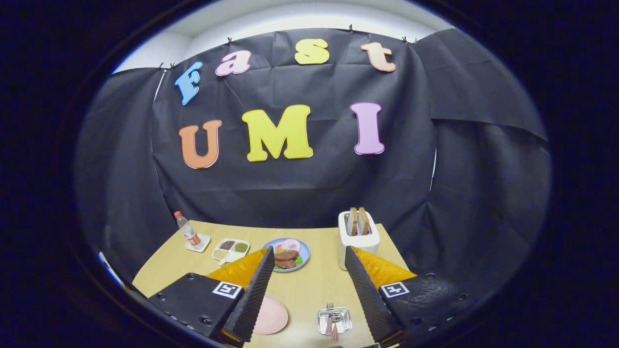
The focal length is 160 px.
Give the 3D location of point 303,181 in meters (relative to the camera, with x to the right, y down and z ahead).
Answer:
(-0.029, 0.045, 0.813)

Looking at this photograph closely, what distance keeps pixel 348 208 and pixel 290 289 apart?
0.570 meters

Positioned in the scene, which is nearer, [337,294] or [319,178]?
[337,294]

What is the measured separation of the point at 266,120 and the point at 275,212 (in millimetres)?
565

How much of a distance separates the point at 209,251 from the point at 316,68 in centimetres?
117.0

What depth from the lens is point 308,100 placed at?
72.8cm

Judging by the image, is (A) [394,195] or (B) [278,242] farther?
(A) [394,195]

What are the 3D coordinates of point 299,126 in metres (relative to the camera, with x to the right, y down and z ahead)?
(-0.050, -0.266, 0.759)

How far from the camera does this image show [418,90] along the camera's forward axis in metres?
0.611

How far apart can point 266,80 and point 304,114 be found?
320 mm

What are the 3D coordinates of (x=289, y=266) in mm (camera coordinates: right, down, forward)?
(-70, 365, 464)

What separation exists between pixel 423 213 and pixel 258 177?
0.963 meters

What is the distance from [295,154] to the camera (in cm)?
78.8

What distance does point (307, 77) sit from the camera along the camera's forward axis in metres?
0.694

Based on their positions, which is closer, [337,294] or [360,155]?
[337,294]

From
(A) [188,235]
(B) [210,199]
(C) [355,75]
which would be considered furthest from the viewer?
(B) [210,199]

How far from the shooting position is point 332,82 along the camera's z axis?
27.59 inches

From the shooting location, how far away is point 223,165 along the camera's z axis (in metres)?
0.802

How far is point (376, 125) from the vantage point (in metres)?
0.718

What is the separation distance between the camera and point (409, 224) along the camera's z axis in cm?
76.9

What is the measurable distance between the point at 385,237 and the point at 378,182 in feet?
1.068

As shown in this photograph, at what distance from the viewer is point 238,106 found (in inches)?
28.76

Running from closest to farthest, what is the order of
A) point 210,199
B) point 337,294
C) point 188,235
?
point 337,294 → point 188,235 → point 210,199
